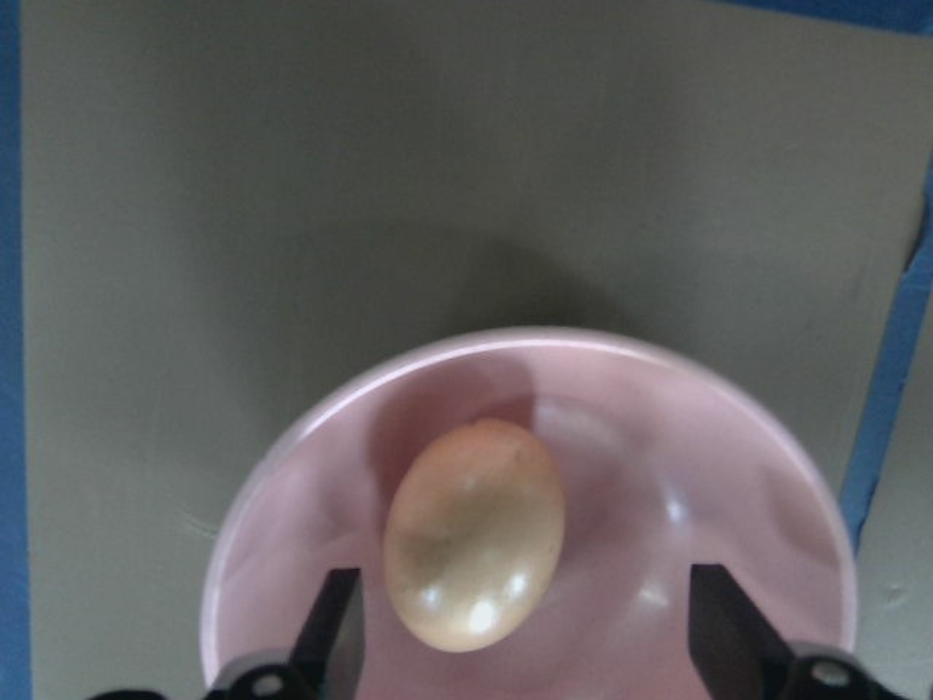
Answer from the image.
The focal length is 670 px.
teleop here, will the tan egg fit between the pads at 3 cm open?
(A) Yes (B) No
Answer:
(B)
Work out how far the tan egg is from the camera's viewpoint.
(A) 3 cm (B) 5 cm (C) 15 cm (D) 9 cm
Answer:
(C)
How far away does the small pink bowl sit from the point where this was shot?
(A) 16 cm (B) 9 cm
Answer:
(A)
